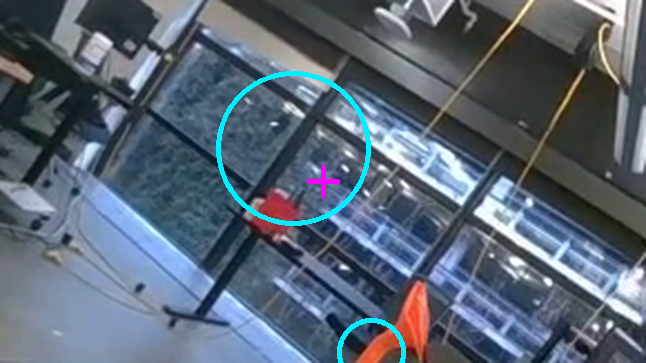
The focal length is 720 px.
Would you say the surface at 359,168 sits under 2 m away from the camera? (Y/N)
N

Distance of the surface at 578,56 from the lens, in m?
Approx. 4.66 m

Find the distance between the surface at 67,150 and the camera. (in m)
Approx. 5.05 m

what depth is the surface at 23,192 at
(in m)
Approx. 4.56 m

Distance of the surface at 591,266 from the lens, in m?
Approx. 4.29 m

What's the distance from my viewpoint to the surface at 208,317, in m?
Approx. 4.92 m

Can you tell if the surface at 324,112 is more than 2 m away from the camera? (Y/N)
Y

